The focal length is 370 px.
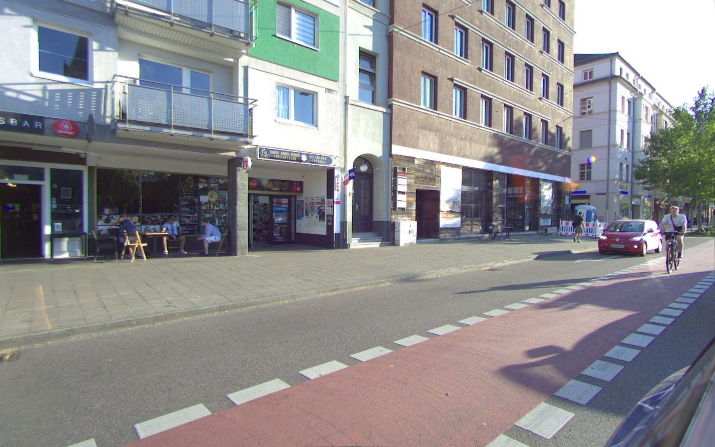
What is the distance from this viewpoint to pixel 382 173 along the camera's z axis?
16404 mm

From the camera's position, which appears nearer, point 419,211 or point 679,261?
point 679,261

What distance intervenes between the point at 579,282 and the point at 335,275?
5695mm

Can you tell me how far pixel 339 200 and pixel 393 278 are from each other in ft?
20.8

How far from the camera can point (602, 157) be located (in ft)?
126

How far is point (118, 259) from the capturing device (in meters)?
10.6

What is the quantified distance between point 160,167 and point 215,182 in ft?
6.36

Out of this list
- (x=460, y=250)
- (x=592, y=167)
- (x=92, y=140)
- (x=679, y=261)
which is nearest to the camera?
(x=92, y=140)

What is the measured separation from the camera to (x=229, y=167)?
12391mm

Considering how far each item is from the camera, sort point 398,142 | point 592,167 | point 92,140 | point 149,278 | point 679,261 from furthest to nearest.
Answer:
1. point 592,167
2. point 398,142
3. point 679,261
4. point 92,140
5. point 149,278

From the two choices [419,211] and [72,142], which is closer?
[72,142]

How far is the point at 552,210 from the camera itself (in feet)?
88.8

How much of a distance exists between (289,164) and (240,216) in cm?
305

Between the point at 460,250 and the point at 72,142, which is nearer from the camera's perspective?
the point at 72,142

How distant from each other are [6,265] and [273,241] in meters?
8.71

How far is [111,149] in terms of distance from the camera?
1099 cm

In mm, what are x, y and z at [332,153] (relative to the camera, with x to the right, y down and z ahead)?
(-763, -2431, 14154)

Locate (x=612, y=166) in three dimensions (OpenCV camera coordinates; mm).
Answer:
(26425, -5181, 37628)

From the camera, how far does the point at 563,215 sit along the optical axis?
2863cm

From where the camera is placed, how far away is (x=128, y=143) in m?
9.98

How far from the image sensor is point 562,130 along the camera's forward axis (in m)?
28.4

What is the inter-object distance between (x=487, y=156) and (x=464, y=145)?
94.9 inches

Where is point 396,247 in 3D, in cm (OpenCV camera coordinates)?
(179, 110, 1522)
